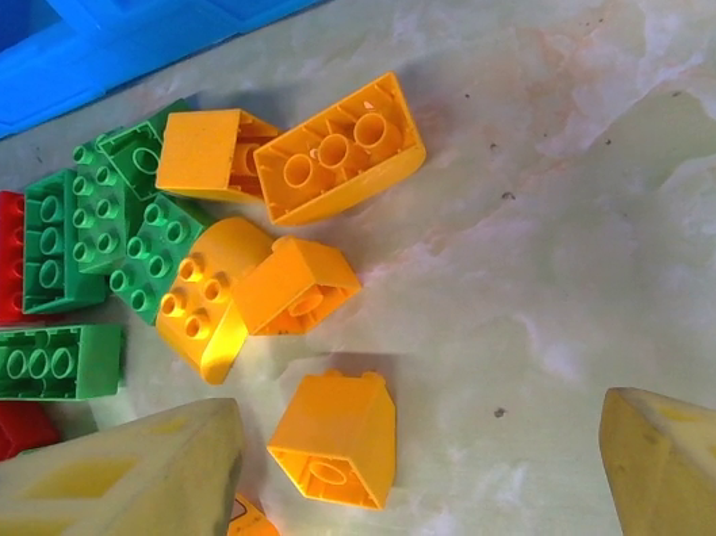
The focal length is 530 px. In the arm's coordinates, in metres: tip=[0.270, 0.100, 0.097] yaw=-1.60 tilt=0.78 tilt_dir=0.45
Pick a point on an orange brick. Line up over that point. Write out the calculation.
Orange brick: at (334, 440)
Going straight down, the gripper lands at: (533, 382)
Offset right in the image ≈ -0.057 m
Offset up in the image ≈ -0.016 m
Image right, in the arm's axes = (cos(yaw), sin(yaw)) = (cos(-1.60), sin(-1.60)) = (-0.029, -1.000)
Image up, in the arm's axes = (-sin(yaw), cos(yaw)) = (1.000, -0.029)
Move = offset right * image right + offset up * image up = -0.057 * (-0.029, -1.000) + (-0.016) * (1.000, -0.029) = (-0.014, 0.057) m
New position = tip + move = (0.270, 0.100) + (-0.014, 0.057) = (0.256, 0.157) m
Length of the move = sqrt((-0.014)^2 + 0.057^2) = 0.059 m
Lined up to begin with (within 0.02 m)? 0.059 >= 0.02, so no
